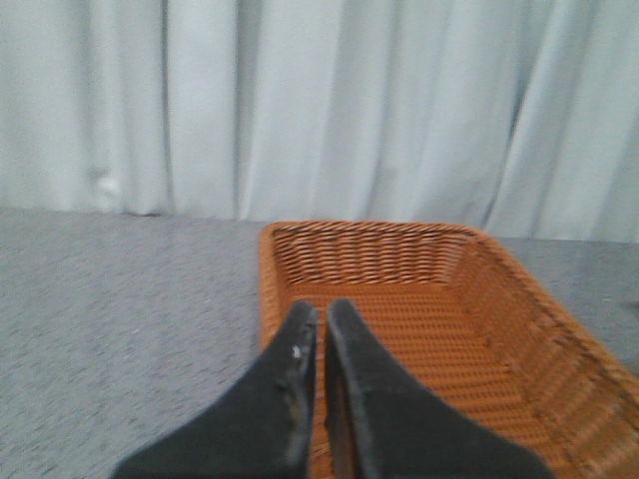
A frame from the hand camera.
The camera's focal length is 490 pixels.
What depth does the camera see the brown basket seen at (x=419, y=300) at?
A. 33.1cm B. 22.5cm C. 48.9cm
C. 48.9cm
Along the viewing direction, how far away is pixel (x=494, y=78)?
A. 59.2cm B. 84.4cm
A. 59.2cm
I'd like the distance from the camera to pixel (x=146, y=95).
A. 149.3cm B. 91.7cm C. 56.3cm D. 34.5cm
C. 56.3cm
Along the viewing direction, how far away is pixel (x=158, y=84)?
A. 184.2cm B. 56.2cm C. 31.0cm D. 101.7cm
B. 56.2cm
What's the depth to pixel (x=551, y=353)?
A. 37.5cm B. 9.3cm C. 14.8cm D. 23.6cm
A. 37.5cm
